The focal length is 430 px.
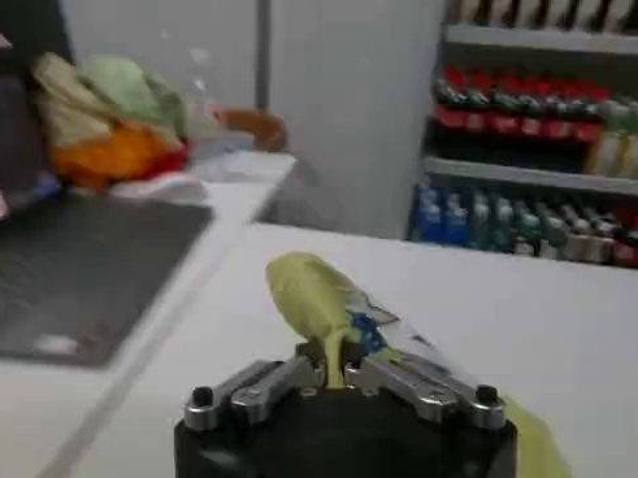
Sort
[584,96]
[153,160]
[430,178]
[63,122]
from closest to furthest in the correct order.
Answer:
1. [63,122]
2. [153,160]
3. [584,96]
4. [430,178]

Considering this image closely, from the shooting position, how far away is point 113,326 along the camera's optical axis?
39.7cm

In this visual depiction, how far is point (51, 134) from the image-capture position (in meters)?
0.731

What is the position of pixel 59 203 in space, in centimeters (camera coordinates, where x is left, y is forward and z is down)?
(39.8, 64.1, -5.5)

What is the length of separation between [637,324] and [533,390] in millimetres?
197

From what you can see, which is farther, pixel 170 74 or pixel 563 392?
pixel 170 74

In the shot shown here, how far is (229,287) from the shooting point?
1.612ft

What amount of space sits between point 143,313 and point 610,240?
135.3 centimetres

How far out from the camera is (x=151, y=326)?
41.8 centimetres

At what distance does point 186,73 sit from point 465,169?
1297 millimetres

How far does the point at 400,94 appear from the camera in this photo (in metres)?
1.740

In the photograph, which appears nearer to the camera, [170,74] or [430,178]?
[430,178]

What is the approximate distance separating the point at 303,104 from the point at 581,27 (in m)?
1.032

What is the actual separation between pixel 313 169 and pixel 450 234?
2.620ft

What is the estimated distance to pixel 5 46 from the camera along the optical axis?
1.905 feet

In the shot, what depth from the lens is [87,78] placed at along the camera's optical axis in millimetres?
736

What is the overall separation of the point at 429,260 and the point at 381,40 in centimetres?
136.2

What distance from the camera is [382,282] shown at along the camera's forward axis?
52.5cm

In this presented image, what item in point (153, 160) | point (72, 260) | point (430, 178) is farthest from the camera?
point (430, 178)

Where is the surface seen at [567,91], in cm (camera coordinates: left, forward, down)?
(-68.5, 120.4, -40.7)

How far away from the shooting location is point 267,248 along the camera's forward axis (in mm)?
586

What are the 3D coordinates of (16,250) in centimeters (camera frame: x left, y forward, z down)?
(37.2, 51.1, 1.4)

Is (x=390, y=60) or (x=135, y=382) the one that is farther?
(x=390, y=60)
